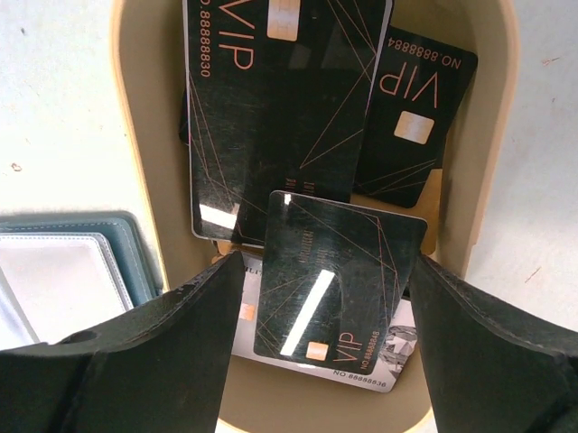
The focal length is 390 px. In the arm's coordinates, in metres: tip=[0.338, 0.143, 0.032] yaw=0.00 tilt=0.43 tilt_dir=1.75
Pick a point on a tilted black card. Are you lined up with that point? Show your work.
Tilted black card: pixel (332, 299)
Spot straight below the gripper: (325, 260)
Error right in the image ~ 0.004 m
Error up in the image ~ -0.013 m
Image right, in the arm's axes = (cos(yaw), sin(yaw)) = (cos(0.00), sin(0.00)) = (1.000, 0.000)
Image up, in the arm's axes = (-sin(yaw), cos(yaw)) = (0.000, 1.000)
Move = error right * image right + error up * image up = 0.004 * (1.000, 0.000) + (-0.013) * (0.000, 1.000) = (0.004, -0.013) m
Target = tip + move = (0.338, 0.143) + (0.004, -0.013) = (0.342, 0.130) m
Distance to move = sqrt(0.004**2 + (-0.013)**2) = 0.014 m
Lined up (within 0.02 m)? 0.014 < 0.02, so yes
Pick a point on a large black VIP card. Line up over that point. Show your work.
Large black VIP card: pixel (281, 99)
Spot straight below the gripper: (325, 260)
Error right in the image ~ -0.012 m
Error up in the image ~ 0.061 m
Image right, in the arm's axes = (cos(yaw), sin(yaw)) = (cos(0.00), sin(0.00)) = (1.000, 0.000)
Image up, in the arm's axes = (-sin(yaw), cos(yaw)) = (0.000, 1.000)
Move = error right * image right + error up * image up = -0.012 * (1.000, 0.000) + 0.061 * (0.000, 1.000) = (-0.012, 0.061) m
Target = tip + move = (0.338, 0.143) + (-0.012, 0.061) = (0.326, 0.204) m
Distance to move = sqrt((-0.012)**2 + 0.061**2) = 0.062 m
Lined up before moving (within 0.02 m)? 0.062 >= 0.02, so no
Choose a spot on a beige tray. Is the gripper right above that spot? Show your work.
Beige tray: pixel (137, 135)
Spot straight below the gripper: (325, 260)
Error right in the image ~ -0.050 m
Error up in the image ~ 0.053 m
Image right, in the arm's axes = (cos(yaw), sin(yaw)) = (cos(0.00), sin(0.00)) = (1.000, 0.000)
Image up, in the arm's axes = (-sin(yaw), cos(yaw)) = (0.000, 1.000)
Move = error right * image right + error up * image up = -0.050 * (1.000, 0.000) + 0.053 * (0.000, 1.000) = (-0.050, 0.053) m
Target = tip + move = (0.338, 0.143) + (-0.050, 0.053) = (0.288, 0.196) m
Distance to move = sqrt((-0.050)**2 + 0.053**2) = 0.073 m
Lined up (within 0.02 m)? 0.073 >= 0.02, so no
